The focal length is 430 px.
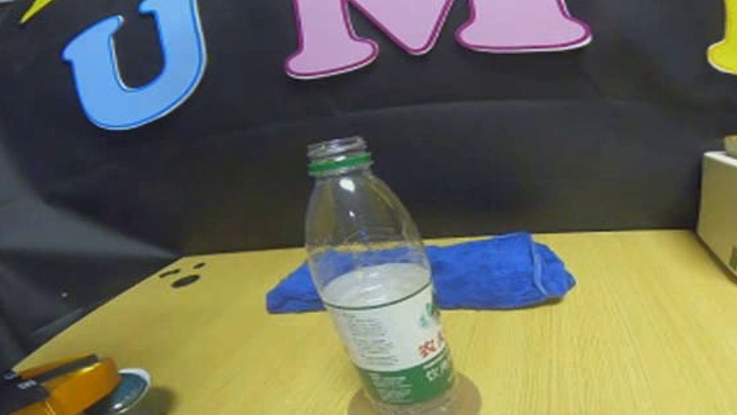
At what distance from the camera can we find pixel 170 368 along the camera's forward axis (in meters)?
0.434

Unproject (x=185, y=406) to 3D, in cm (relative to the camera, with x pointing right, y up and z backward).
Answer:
(-18.9, -20.1, -35.2)

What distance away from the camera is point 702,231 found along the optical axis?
48.9 cm

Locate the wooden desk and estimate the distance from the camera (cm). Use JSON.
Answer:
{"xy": [728, 378], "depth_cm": 22.7}

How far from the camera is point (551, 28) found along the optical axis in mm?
517

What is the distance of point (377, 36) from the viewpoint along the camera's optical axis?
0.578 meters

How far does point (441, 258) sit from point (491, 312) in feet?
0.443

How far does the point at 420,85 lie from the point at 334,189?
1.420ft

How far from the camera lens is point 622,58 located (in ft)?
1.660

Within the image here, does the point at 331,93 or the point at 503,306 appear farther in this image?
the point at 331,93

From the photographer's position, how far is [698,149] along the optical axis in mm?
516

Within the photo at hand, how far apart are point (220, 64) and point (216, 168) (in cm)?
20.0

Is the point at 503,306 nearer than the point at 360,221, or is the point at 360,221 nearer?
the point at 360,221

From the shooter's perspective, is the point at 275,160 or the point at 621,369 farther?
the point at 275,160

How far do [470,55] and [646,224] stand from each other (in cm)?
40.0

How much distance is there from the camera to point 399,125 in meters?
0.630

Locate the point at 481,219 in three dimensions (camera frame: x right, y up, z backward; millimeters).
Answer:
(174, -16, -657)

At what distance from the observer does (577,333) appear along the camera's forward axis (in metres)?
0.352

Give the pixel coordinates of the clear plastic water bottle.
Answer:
(381, 287)
